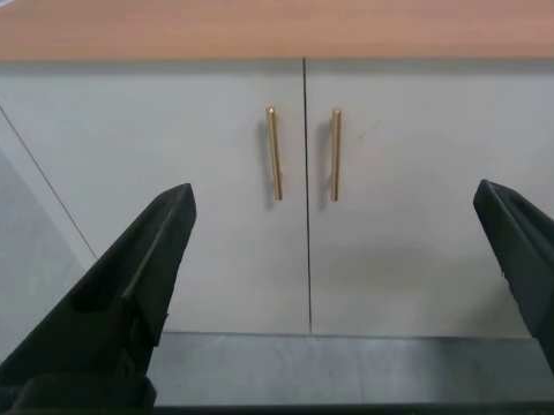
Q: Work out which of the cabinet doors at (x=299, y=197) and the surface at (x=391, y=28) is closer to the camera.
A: The surface at (x=391, y=28), I think.
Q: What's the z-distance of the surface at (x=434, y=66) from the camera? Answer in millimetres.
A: It's about 433 millimetres away.
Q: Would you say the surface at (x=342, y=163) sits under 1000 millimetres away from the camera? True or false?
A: True
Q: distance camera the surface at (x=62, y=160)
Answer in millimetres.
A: About 594 millimetres.
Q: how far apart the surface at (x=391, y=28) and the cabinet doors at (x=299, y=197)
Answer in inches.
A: I'd say 10.9 inches.
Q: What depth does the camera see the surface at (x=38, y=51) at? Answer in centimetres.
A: Around 46.7 centimetres.
